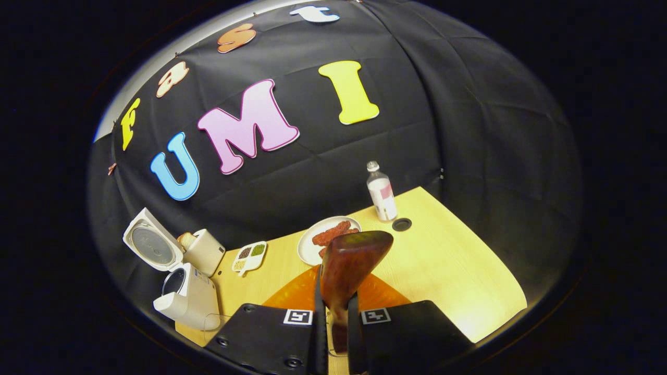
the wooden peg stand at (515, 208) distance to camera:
not in the image
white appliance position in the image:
(205, 252)
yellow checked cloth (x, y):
not visible
